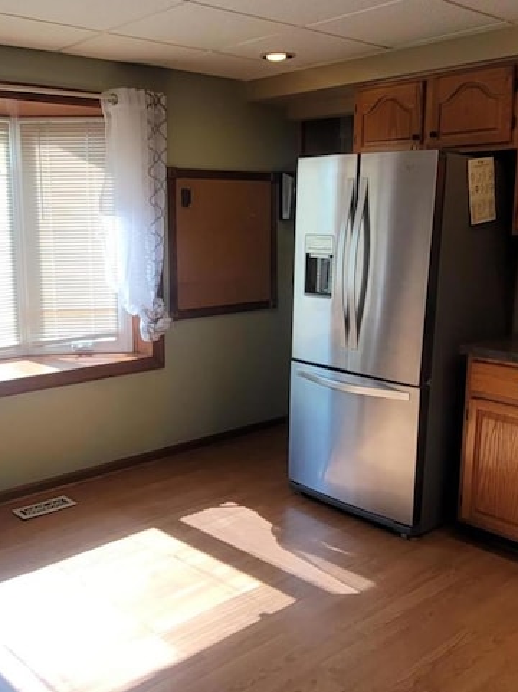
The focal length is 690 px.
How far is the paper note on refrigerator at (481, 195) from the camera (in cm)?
305.9
